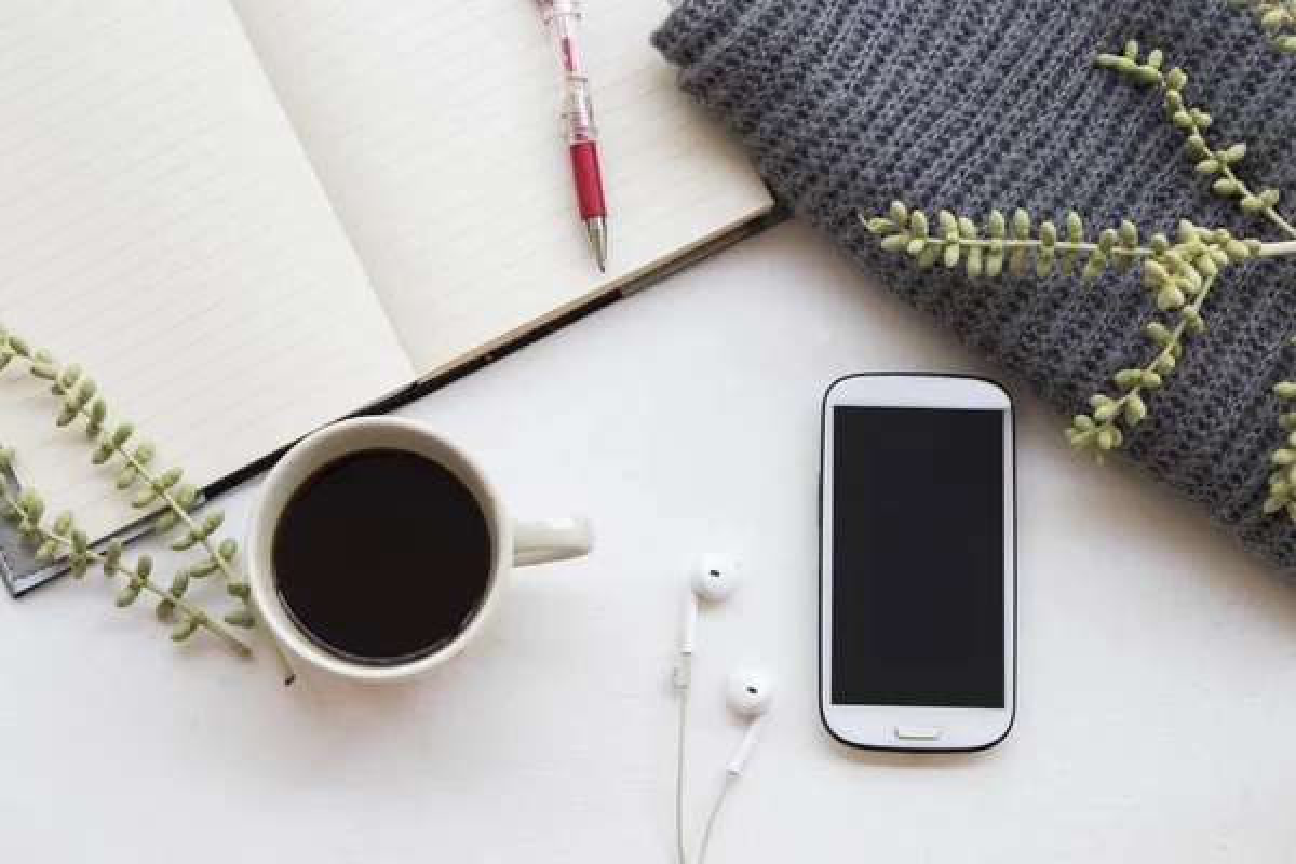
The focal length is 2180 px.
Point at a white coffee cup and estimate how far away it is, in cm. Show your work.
Position in the image: (439, 452)
Edge pixels: (249, 538), (590, 534)
Size in pixels = sqrt((590 - 249)^2 + (538 - 534)^2) = 341 px
Actual size: about 11.4 cm
Distance = focal length * actual size / size in pixels = 2180 * 11.4 / 341 = 72.9 cm
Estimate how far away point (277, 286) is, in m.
0.79
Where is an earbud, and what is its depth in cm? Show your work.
Position in the image: (748, 705)
Edge pixels: (741, 772), (752, 670)
Size in pixels = sqrt((752 - 741)^2 + (772 - 670)^2) = 103 px
Actual size: about 3.7 cm
Distance = focal length * actual size / size in pixels = 2180 * 3.7 / 103 = 78.3 cm
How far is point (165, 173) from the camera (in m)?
0.79
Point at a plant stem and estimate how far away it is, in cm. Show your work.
Position in the image: (182, 519)
Edge pixels: (55, 366), (294, 679)
Size in pixels = sqrt((294 - 55)^2 + (679 - 366)^2) = 394 px
Actual size: about 14.3 cm
Distance = focal length * actual size / size in pixels = 2180 * 14.3 / 394 = 79.1 cm
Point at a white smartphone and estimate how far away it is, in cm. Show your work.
Position in the image: (919, 564)
Edge pixels: (914, 374), (919, 746)
Size in pixels = sqrt((919 - 914)^2 + (746 - 374)^2) = 372 px
Actual size: about 13.6 cm
Distance = focal length * actual size / size in pixels = 2180 * 13.6 / 372 = 79.7 cm
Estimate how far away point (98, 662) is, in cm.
78.9
